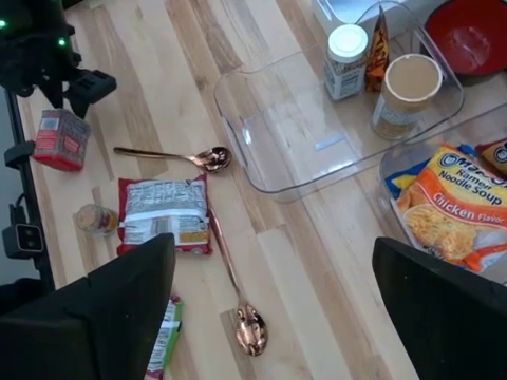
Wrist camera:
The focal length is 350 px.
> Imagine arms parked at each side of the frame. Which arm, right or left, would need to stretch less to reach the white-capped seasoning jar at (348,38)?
right
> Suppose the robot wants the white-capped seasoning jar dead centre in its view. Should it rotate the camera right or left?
right
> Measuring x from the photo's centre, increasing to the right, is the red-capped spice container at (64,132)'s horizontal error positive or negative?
negative
